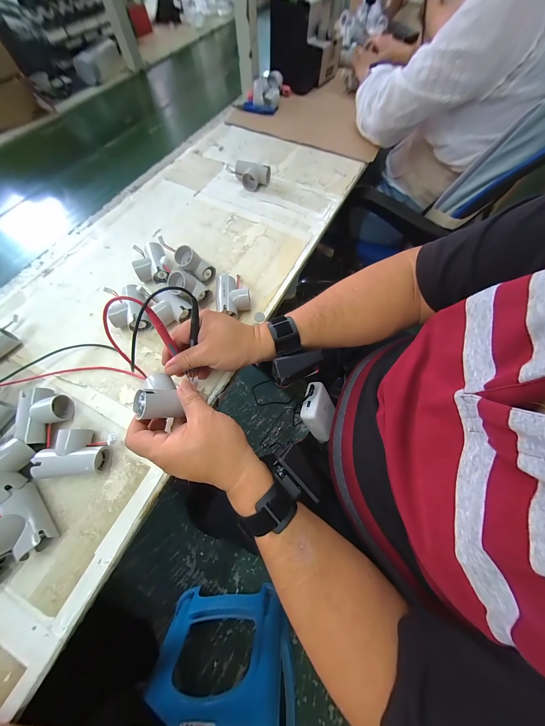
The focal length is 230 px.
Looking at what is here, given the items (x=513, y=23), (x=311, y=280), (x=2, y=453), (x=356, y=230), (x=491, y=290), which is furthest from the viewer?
(x=311, y=280)

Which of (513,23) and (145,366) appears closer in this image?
(145,366)

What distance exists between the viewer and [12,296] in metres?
0.41

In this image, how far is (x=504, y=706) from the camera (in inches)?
5.44

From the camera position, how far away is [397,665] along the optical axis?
0.597 ft

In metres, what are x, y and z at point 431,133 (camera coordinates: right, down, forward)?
(0.397, -0.572, 0.584)

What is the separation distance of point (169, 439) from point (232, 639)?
1.04 meters

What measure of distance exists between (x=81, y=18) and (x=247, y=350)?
4.053ft

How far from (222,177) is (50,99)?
2.138ft

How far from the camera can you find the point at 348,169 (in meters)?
0.56

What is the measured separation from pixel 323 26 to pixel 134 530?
4.165 ft

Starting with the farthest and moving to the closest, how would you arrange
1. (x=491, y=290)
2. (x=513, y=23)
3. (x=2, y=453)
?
1. (x=513, y=23)
2. (x=2, y=453)
3. (x=491, y=290)

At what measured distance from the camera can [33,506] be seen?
10.64 inches

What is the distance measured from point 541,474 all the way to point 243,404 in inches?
39.79

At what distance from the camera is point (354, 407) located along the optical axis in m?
0.31

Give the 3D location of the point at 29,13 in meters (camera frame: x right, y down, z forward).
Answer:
(-0.697, -1.004, 0.672)

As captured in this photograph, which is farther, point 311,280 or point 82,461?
point 311,280

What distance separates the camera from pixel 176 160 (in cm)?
57.0

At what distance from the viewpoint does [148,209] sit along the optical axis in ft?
1.63

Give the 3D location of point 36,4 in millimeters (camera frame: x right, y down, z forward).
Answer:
(-651, -992, 647)

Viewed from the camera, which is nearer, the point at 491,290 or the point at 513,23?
the point at 491,290

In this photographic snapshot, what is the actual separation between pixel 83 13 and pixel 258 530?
145.7 cm

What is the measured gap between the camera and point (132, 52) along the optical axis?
0.75 metres
